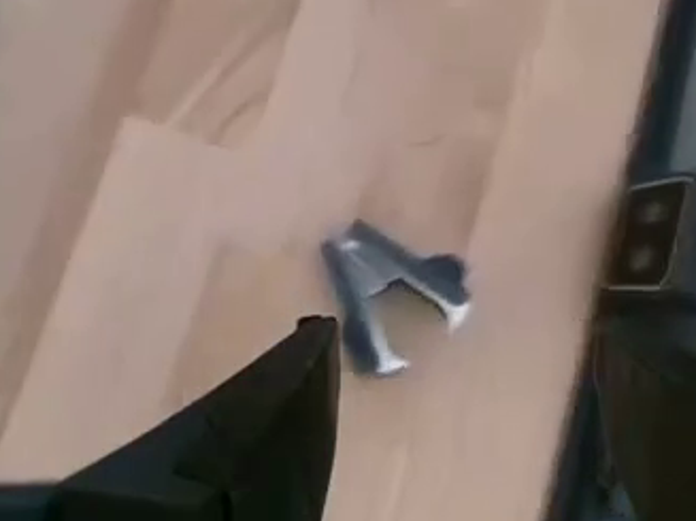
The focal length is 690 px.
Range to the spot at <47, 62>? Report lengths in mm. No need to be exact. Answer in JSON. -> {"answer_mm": 262}
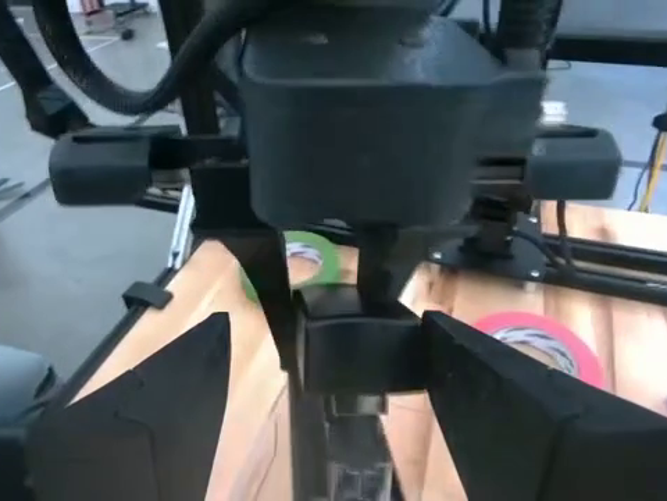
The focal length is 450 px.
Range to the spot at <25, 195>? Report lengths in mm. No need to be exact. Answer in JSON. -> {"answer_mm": 2314}
